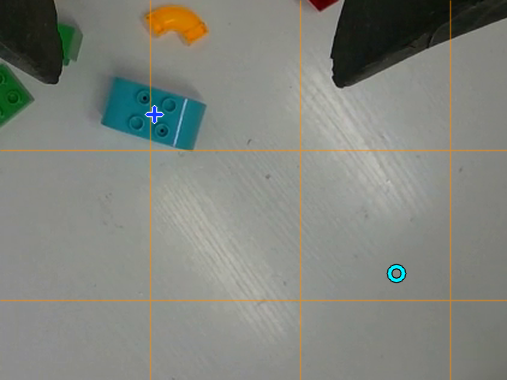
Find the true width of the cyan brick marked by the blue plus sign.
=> 3.2 cm
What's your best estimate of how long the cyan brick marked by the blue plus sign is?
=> 6.1 cm
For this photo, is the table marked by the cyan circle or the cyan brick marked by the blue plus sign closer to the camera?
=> the cyan brick
